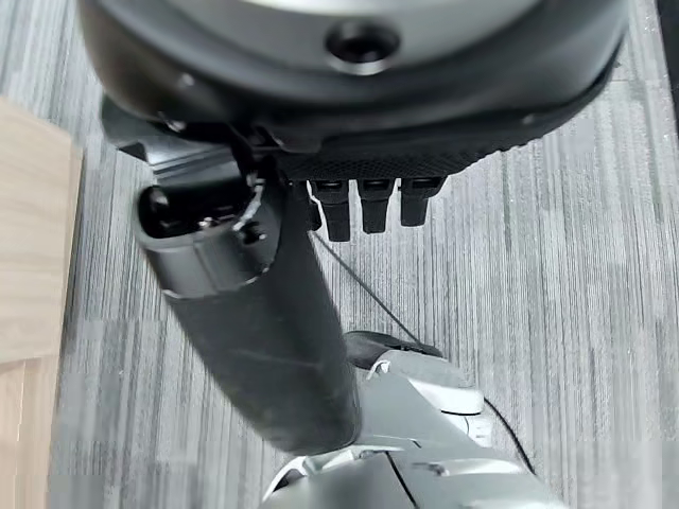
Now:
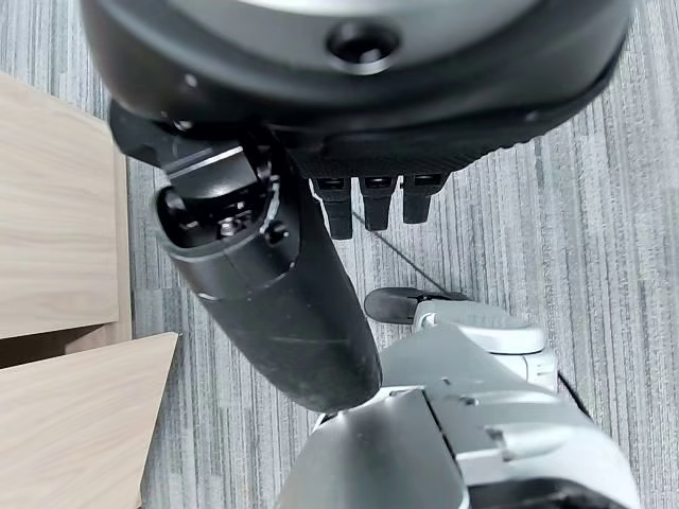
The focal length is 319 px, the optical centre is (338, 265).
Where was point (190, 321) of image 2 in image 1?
[134, 358]
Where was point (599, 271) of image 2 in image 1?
[557, 335]
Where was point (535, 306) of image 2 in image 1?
[500, 365]
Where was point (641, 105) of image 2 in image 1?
[594, 190]
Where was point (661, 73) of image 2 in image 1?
[612, 165]
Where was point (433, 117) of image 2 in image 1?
on the gripper
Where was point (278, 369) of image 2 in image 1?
on the gripper
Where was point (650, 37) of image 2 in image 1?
[605, 133]
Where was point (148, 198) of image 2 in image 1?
[102, 215]
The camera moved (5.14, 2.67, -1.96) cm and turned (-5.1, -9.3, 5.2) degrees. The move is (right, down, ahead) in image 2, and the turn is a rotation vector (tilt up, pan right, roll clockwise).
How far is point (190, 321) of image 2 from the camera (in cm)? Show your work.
In image 1: (134, 358)
Lens distortion: small
Corrected for the turn = (134, 358) rotated by (5.1, 9.3, -5.2) degrees = (211, 336)
Parallax in x = 211 - 190 = 21 px
Pixels from centre = 211 - 338 = -127 px
Depth = (focal length · move right - pixels from centre · move ahead) / parallax = (319 · 5.14 - (-127) · (-1.96)) / 21 = (1639.66 - 248.92) / 21 = 1390.74 / 21 = 66.2 cm
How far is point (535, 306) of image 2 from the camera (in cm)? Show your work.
In image 1: (500, 365)
Lens distortion: small
Corrected for the turn = (500, 365) rotated by (5.1, 9.3, -5.2) degrees = (575, 325)
Parallax in x = 575 - 535 = 40 px
Pixels from centre = 575 - 338 = 237 px
Depth = (focal length · move right - pixels from centre · move ahead) / parallax = (319 · 5.14 - 237 · (-1.96)) / 40 = (1639.66 - (-464.52)) / 40 = 2104.18 / 40 = 52.6 cm
